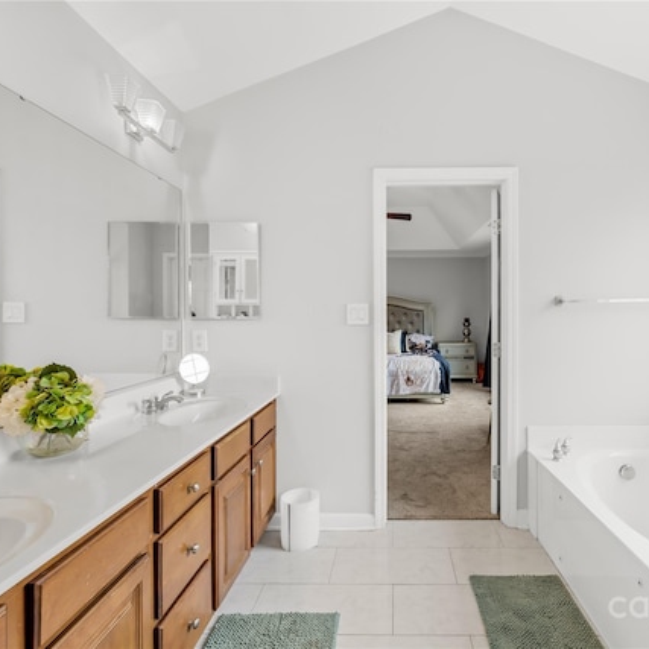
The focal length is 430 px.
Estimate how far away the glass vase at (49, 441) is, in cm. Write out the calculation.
Edges: (17, 439), (88, 436)
Physical size ≈ 20.1 cm
Size in the image = √((88 − 17)² + (439 − 436)²) = 71 px
Distance = focal length × physical size / size in the image = 430 × 20.1 / 71 = 121.7 cm
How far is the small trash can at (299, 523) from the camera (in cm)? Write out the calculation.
Edges: (299, 487), (299, 551)
Physical size ≈ 33.1 cm
Size in the image = 551 − 487 = 64 px
Distance = focal length × physical size / size in the image = 430 × 33.1 / 64 = 222.4 cm
